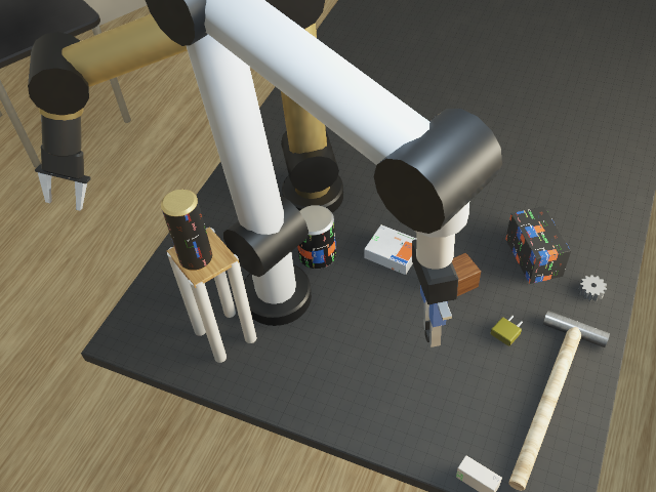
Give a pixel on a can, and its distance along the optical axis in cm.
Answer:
(187, 229), 105.8 cm

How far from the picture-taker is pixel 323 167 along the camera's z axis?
1.41 m

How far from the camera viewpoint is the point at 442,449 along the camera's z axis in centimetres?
117.0

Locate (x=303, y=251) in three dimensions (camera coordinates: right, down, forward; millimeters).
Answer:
(-46, 11, 1386)

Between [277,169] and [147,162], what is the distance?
4.084ft

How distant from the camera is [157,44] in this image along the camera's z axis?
3.903 feet

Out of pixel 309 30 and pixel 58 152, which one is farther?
pixel 58 152

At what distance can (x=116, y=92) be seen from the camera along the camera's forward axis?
2743mm

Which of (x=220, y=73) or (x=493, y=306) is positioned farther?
(x=493, y=306)

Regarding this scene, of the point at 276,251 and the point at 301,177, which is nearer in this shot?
the point at 276,251

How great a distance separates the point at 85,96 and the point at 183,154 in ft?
4.87

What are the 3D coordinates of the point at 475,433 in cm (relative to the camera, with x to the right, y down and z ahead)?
(24.0, 30.5, 118.5)

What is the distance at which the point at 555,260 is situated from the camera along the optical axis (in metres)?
1.33

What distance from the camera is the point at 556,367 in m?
1.23

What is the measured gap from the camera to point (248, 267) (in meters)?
1.23

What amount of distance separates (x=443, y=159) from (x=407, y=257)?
25.03 inches

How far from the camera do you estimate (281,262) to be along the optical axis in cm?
124.9

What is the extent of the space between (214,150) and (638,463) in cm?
175.5

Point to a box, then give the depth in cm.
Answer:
[537,245], 133.0 cm
